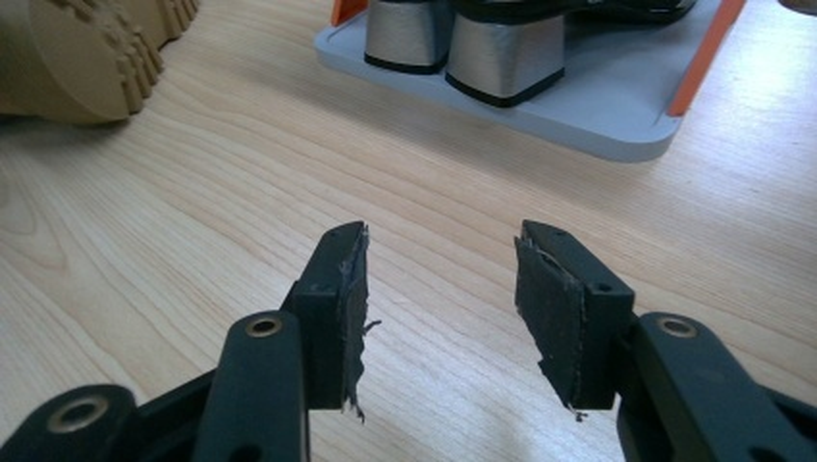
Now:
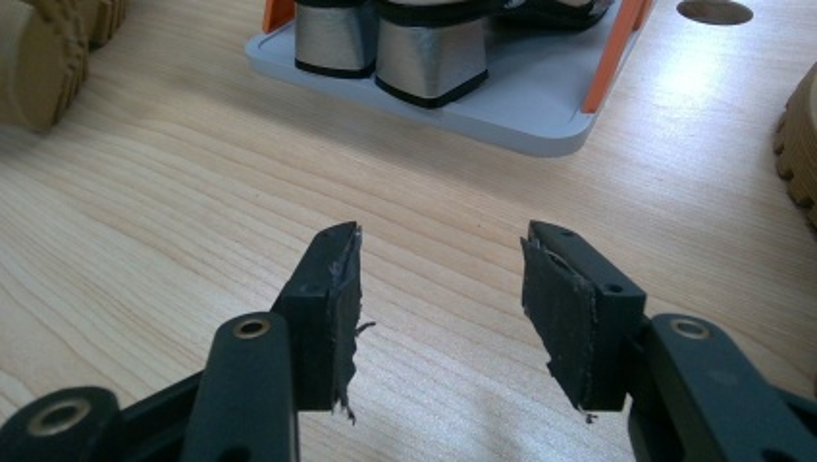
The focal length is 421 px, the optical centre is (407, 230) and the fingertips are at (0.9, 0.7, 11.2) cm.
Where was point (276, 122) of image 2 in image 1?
[344, 116]
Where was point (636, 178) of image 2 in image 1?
[728, 188]
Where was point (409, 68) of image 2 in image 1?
[484, 66]
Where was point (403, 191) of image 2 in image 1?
[474, 192]
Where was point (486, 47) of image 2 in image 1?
[565, 44]
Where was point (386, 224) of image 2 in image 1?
[456, 226]
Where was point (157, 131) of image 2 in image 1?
[230, 123]
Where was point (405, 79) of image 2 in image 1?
[479, 77]
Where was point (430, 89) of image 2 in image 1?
[505, 88]
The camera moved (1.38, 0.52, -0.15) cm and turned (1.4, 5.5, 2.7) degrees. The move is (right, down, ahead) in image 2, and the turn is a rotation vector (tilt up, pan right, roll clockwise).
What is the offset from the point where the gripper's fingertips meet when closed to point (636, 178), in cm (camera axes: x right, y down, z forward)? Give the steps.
Same point in image 1: (728, 188)
Lens distortion: small
With the camera's turn undone = (728, 188) rotated by (-1.4, -5.5, -2.7) degrees = (666, 188)
Shift in x = 666 - 636 = 30 px
Pixels from centre = 666 - 407 = 259 px
Depth = (focal length × move right - pixels from centre × move ahead) / shift = (421 × 1.38 - 259 × (-0.15)) / 30 = (580.98 - (-38.85)) / 30 = 619.83 / 30 = 20.7 cm
Right of the camera = (x - centre x) × depth / focal length = (636 - 407) × 20.7 / 421 = 11.3 cm
Down from the camera = (y - centre y) × depth / focal length = (178 - 230) × 20.7 / 421 = -2.6 cm
Offset = (right, down, depth) - fingertips = (11.3, -2.6, 20.7) - (0.9, 0.7, 11.2) = (10.4, -3.3, 9.5) cm
Would the fingertips close on that exact spot? no
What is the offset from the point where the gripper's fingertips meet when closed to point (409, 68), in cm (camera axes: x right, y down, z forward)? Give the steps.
Same point in image 1: (484, 66)
Lens distortion: small
With the camera's turn undone = (484, 66) rotated by (-1.4, -5.5, -2.7) degrees = (435, 77)
Shift in x = 435 - 409 = 26 px
Pixels from centre = 435 - 407 = 28 px
Depth = (focal length × move right - pixels from centre × move ahead) / shift = (421 × 1.38 - 28 × (-0.15)) / 26 = (580.98 - (-4.2)) / 26 = 585.18 / 26 = 22.5 cm
Right of the camera = (x - centre x) × depth / focal length = (409 - 407) × 22.5 / 421 = 0.1 cm
Down from the camera = (y - centre y) × depth / focal length = (68 - 230) × 22.5 / 421 = -8.7 cm
Offset = (right, down, depth) - fingertips = (0.1, -8.7, 22.5) - (0.9, 0.7, 11.2) = (-0.8, -9.4, 11.3) cm
Would the fingertips close on that exact spot? no
